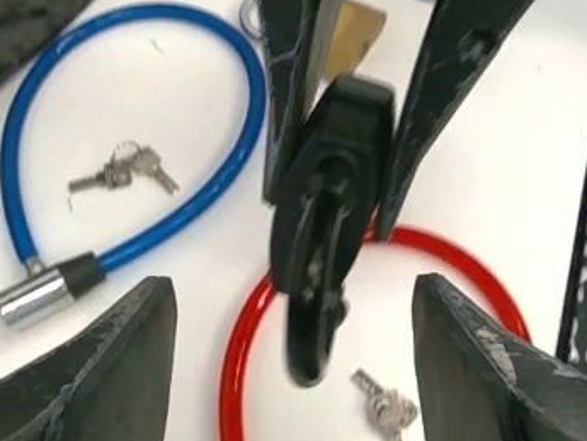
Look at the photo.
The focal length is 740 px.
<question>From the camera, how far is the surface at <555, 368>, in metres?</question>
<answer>0.09m.</answer>
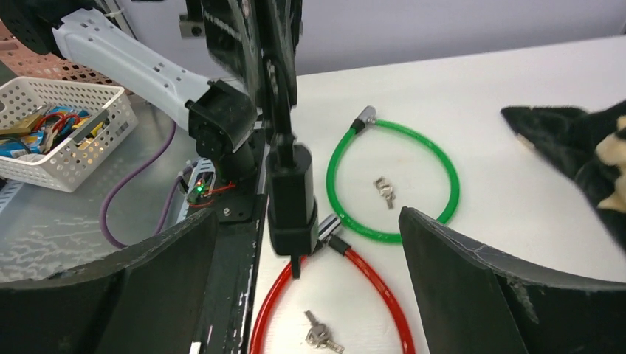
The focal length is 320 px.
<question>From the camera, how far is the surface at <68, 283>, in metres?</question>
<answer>0.06m.</answer>
